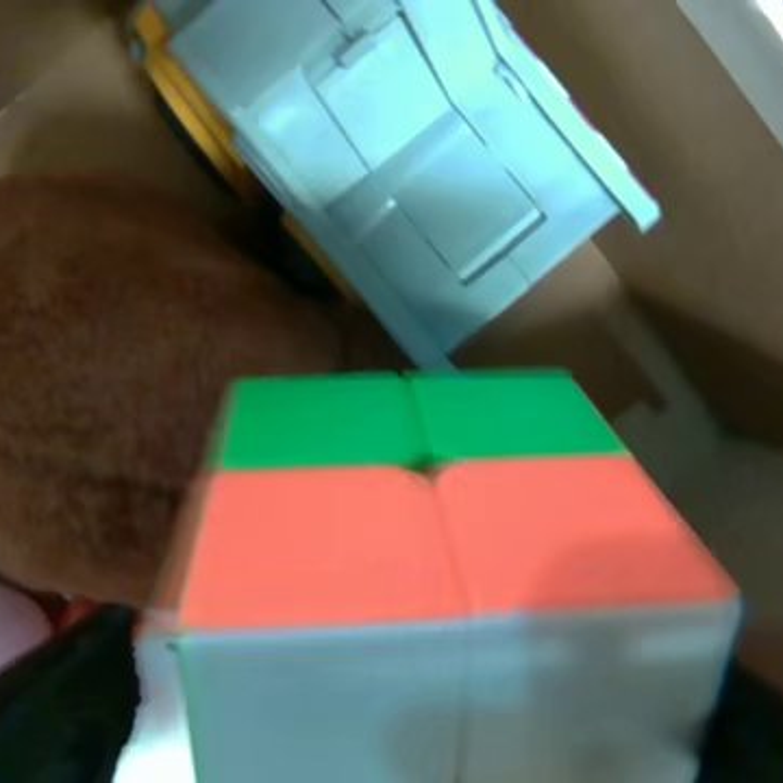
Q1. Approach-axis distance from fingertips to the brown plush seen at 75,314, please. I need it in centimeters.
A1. about 3.4 cm

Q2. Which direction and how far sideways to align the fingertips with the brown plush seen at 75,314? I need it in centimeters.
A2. left: 4.5 cm

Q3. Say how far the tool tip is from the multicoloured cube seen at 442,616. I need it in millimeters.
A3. about 35 mm

